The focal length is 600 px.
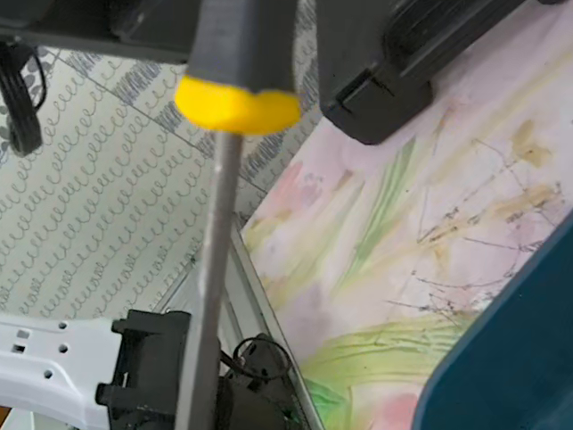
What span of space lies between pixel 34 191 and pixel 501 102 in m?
0.463

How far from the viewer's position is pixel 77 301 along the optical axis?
71.5 cm

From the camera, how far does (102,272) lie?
71.0 centimetres

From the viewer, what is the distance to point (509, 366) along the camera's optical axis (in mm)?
317

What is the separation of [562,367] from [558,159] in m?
0.132

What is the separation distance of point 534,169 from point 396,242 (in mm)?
105

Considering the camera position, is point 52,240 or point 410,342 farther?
point 52,240

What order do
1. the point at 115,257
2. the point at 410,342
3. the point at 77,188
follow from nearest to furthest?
the point at 410,342 → the point at 77,188 → the point at 115,257

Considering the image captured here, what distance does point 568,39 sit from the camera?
1.463 feet

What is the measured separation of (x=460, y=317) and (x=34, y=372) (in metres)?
0.273

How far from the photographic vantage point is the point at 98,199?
0.666 metres

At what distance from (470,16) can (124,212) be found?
1.327ft

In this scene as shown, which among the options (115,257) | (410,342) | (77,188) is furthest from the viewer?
(115,257)

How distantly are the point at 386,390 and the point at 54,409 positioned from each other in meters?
0.220

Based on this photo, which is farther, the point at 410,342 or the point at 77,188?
the point at 77,188

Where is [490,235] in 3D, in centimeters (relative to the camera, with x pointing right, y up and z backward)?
(12.2, -1.2, -42.0)

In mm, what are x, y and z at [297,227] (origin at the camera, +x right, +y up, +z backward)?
(4, -11, -592)

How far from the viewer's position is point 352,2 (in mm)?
558

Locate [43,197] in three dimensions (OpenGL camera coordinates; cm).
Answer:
(-27.9, 1.9, -64.1)

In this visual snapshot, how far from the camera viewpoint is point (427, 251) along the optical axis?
45.2cm

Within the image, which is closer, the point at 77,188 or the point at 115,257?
the point at 77,188

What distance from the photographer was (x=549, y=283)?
307 mm

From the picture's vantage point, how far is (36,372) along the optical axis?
36.5 centimetres
